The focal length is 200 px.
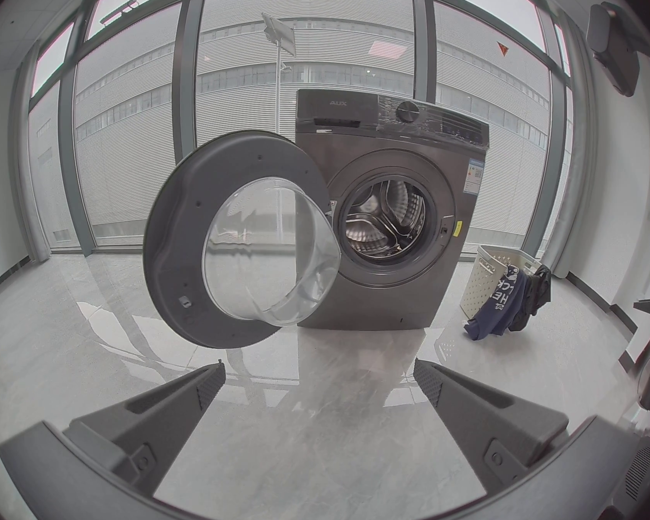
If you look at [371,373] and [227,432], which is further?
[371,373]

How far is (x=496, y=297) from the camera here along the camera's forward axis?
69.6cm

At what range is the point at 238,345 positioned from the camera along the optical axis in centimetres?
38.8

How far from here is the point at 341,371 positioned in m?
0.649

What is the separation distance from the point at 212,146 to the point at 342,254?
1.594ft

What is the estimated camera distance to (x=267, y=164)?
0.322 metres

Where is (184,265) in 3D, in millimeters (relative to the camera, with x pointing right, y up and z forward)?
(-205, -8, 256)

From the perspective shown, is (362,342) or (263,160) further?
(362,342)

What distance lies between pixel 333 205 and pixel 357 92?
319 mm

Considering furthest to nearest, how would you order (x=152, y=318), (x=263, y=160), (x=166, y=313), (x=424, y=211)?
1. (x=152, y=318)
2. (x=424, y=211)
3. (x=263, y=160)
4. (x=166, y=313)

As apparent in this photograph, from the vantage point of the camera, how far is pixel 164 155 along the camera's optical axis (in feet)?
3.496

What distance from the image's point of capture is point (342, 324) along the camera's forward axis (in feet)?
2.624

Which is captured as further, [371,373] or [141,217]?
[141,217]

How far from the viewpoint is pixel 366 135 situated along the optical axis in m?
0.478

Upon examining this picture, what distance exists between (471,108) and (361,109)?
1311 mm

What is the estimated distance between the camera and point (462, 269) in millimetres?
1380

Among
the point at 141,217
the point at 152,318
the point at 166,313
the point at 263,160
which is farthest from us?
the point at 141,217

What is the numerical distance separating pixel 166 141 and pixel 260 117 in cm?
69.3

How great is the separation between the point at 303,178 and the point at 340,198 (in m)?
0.185

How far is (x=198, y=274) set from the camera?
0.278 metres

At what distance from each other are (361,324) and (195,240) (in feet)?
2.302

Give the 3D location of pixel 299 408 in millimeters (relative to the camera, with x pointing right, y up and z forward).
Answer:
(-72, -452, 519)

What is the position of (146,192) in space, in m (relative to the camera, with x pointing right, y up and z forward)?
(-1.365, 0.533, 1.167)
